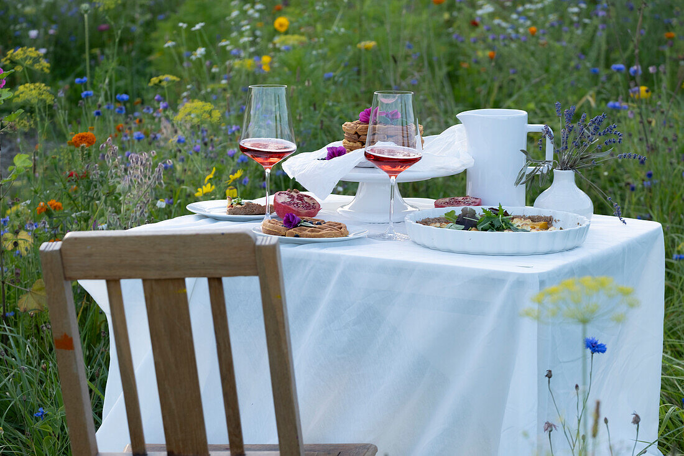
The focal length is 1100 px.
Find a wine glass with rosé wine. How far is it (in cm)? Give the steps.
Position in the image: (393, 142)
Endpoints: (392, 239), (393, 90)
Apparent size = sqrt((393 - 392)**2 + (239 - 90)**2) = 149 px
Real size ~ 23.0 cm
Distance = focal length * real size / apparent size = 1100 * 23.0 / 149 = 169.8 cm
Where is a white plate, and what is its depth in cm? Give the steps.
Position in the image: (500, 237)
Endpoints: (407, 232), (586, 235)
Apparent size = sqrt((586 - 407)**2 + (235 - 232)**2) = 179 px
Real size ~ 26.6 cm
Distance = focal length * real size / apparent size = 1100 * 26.6 / 179 = 163.5 cm
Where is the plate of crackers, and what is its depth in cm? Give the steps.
Position in the image: (306, 231)
Endpoints: (253, 228), (365, 233)
Apparent size = sqrt((365 - 253)**2 + (233 - 228)**2) = 112 px
Real size ~ 17.7 cm
Distance = focal length * real size / apparent size = 1100 * 17.7 / 112 = 173.8 cm
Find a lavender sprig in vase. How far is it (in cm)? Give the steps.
Position in the image: (574, 162)
Endpoints: (553, 208), (602, 114)
Apparent size = sqrt((602 - 553)**2 + (208 - 114)**2) = 106 px
Real size ~ 17.9 cm
Distance = focal length * real size / apparent size = 1100 * 17.9 / 106 = 185.8 cm
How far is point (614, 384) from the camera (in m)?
1.749
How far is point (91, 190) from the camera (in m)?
2.610
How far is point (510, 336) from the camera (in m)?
1.539
